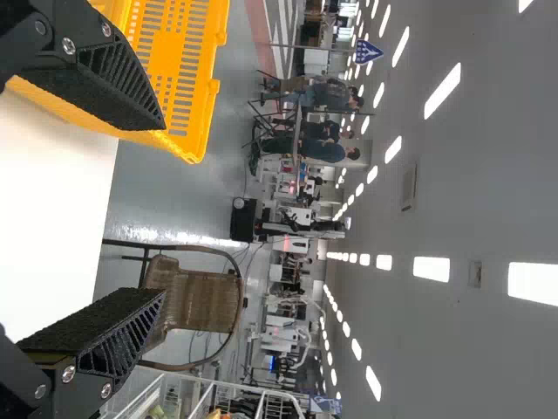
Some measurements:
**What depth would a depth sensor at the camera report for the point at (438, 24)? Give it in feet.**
17.2 feet

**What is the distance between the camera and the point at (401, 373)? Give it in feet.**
16.9 feet

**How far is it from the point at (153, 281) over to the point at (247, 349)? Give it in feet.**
20.6 feet

